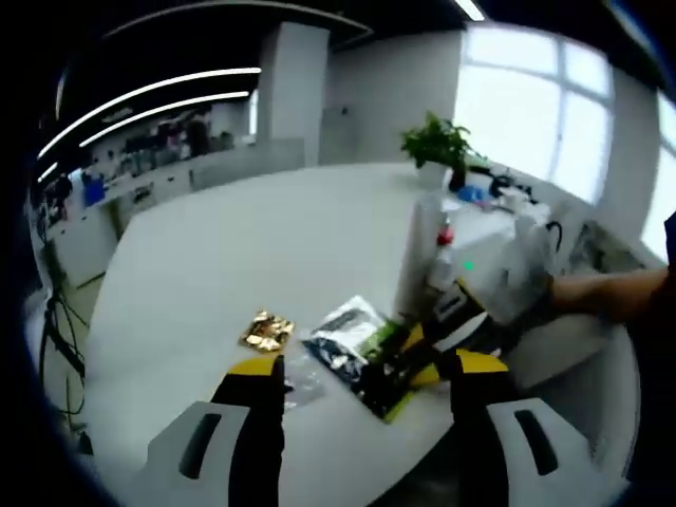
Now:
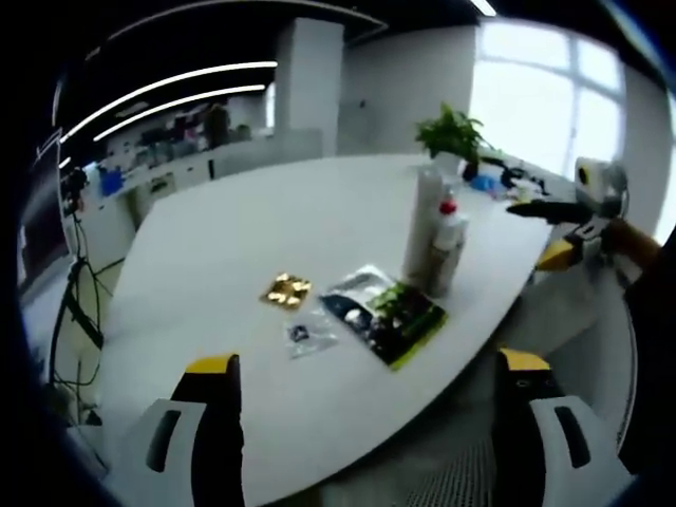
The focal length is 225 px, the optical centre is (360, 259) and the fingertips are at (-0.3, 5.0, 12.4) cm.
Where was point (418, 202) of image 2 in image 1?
[413, 233]
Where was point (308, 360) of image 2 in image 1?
[294, 416]
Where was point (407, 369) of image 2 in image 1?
[400, 421]
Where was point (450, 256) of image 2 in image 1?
[445, 294]
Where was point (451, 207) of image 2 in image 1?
[447, 238]
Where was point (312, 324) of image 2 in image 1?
[295, 374]
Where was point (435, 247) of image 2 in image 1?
[430, 286]
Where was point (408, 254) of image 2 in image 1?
[400, 288]
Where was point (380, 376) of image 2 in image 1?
[372, 431]
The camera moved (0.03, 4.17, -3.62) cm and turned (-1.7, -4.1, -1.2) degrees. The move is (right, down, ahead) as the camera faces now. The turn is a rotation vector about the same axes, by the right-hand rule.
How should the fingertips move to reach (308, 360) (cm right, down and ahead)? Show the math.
Match in image 1: (294, 416)
Lens distortion: too large to triangulate
Estimated depth ≈ 23.0 cm
Right of the camera ≈ -5.8 cm
Down from the camera ≈ 11.3 cm
Offset = (right, down, depth) - fingertips = (-5.8, 11.3, 23.0) - (-0.3, 5.0, 12.4) = (-5.5, 6.3, 10.6) cm
Between the fingers? no
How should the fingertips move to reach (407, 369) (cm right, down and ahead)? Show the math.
Match in image 1: (400, 421)
Lens distortion: too large to triangulate
Estimated depth ≈ 22.6 cm
Right of the camera ≈ 5.3 cm
Down from the camera ≈ 12.2 cm
Offset = (right, down, depth) - fingertips = (5.3, 12.2, 22.6) - (-0.3, 5.0, 12.4) = (5.6, 7.2, 10.2) cm
Between the fingers? no
